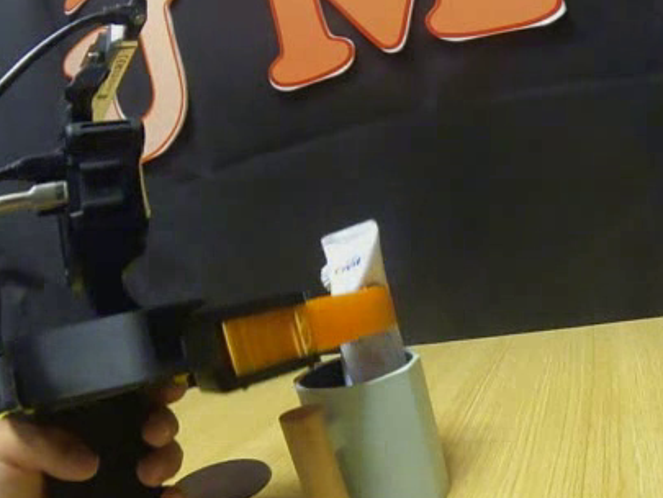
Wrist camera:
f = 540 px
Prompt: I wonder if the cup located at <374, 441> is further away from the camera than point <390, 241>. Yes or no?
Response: No

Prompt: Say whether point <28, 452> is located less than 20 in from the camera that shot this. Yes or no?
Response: Yes

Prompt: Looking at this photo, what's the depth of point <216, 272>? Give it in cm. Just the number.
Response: 77.6

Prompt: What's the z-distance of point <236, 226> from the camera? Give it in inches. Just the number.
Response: 28.8

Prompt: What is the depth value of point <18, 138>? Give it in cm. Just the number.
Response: 78.7

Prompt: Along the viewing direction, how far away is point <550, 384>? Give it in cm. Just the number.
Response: 41.5

